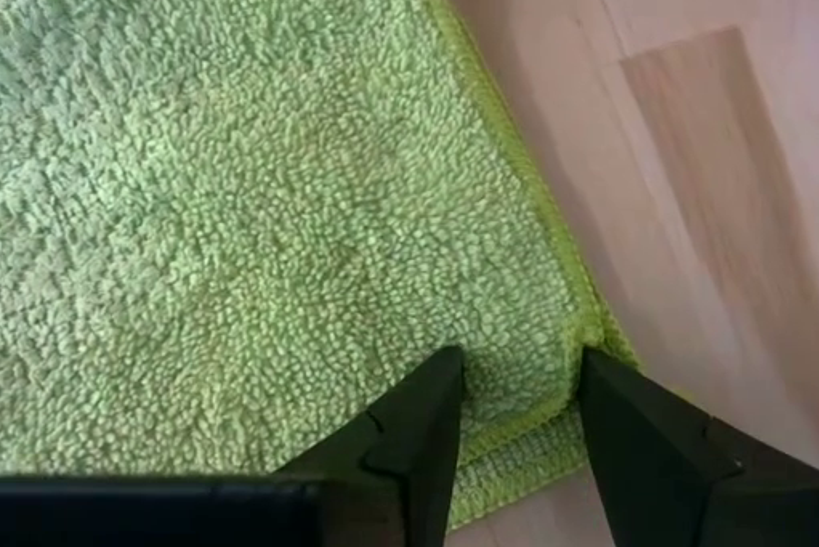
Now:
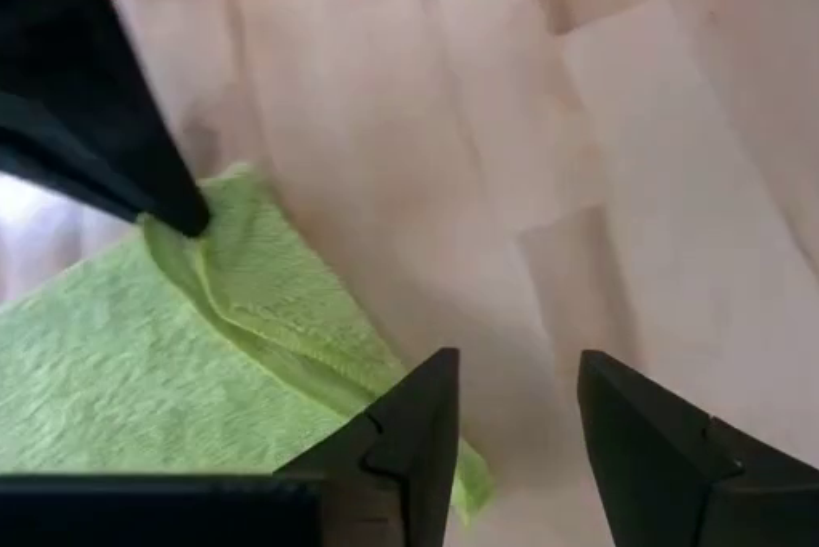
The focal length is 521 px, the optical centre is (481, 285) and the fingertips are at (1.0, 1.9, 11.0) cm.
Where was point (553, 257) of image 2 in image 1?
[678, 98]
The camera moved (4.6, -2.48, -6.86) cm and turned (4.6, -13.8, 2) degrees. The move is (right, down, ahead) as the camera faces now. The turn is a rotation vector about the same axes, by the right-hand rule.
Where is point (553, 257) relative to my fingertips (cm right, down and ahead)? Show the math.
Match in image 1: (678, 98)
Lens distortion: small
With the camera's turn undone = (678, 98) rotated by (-4.6, 13.8, -2) degrees = (824, 114)
Disparity in x = 824 - 553 = 271 px
Pixels from centre = 824 - 481 = 343 px
Depth = (focal length * move right - pixels from centre * move ahead) / disparity = (521 * 4.6 - 343 * (-6.86)) / 271 = (2396.6 - (-2352.98)) / 271 = 4749.58 / 271 = 17.5 cm
Right of the camera = (x - centre x) * depth / focal length = (553 - 481) * 17.5 / 521 = 2.4 cm
Down from the camera = (y - centre y) * depth / focal length = (257 - 285) * 17.5 / 521 = -0.9 cm
From the fingertips = (right, down, depth) - fingertips = (2.4, -0.9, 17.5) - (1.0, 1.9, 11.0) = (1.4, -2.8, 6.5) cm
Is that point where the fingertips would close? no
